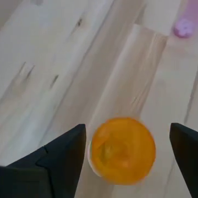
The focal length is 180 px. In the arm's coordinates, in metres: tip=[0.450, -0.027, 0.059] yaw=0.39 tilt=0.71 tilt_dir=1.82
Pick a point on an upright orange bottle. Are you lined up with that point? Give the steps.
Upright orange bottle: at (122, 149)
Where the gripper would land, going straight down: (127, 132)
Gap right in the picture ≈ -0.003 m
Gap up in the picture ≈ -0.011 m
Picture right, in the arm's axes = (cos(yaw), sin(yaw)) = (cos(0.39), sin(0.39)) = (0.925, 0.380)
Picture up, in the arm's axes = (-sin(yaw), cos(yaw)) = (-0.380, 0.925)
Move = gap right · picture right + gap up · picture up = -0.003 · (0.925, 0.380) + (-0.011) · (-0.380, 0.925) = (0.001, -0.011) m
Goal = tip + move = (0.450, -0.027) + (0.001, -0.011) = (0.451, -0.038) m
Distance to move = √(0.001² + (-0.011)²) = 0.011 m
Lined up (within 0.02 m)? 0.011 < 0.02, so yes
